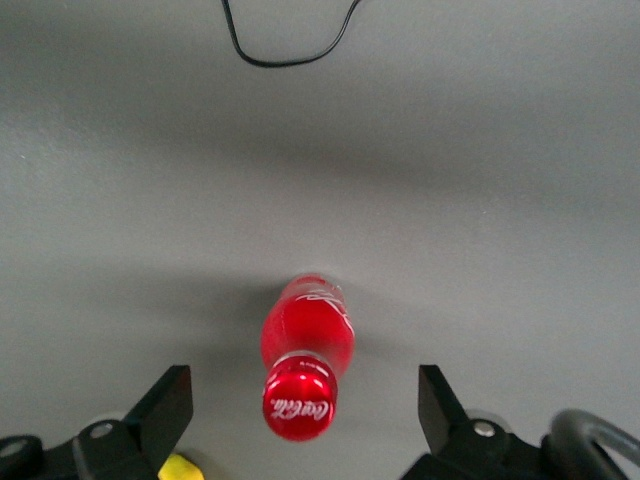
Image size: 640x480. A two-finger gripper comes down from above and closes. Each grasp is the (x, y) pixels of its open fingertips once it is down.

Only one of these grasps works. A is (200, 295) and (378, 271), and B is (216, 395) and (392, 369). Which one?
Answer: B

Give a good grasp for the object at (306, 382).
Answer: [[243, 366], [360, 374]]

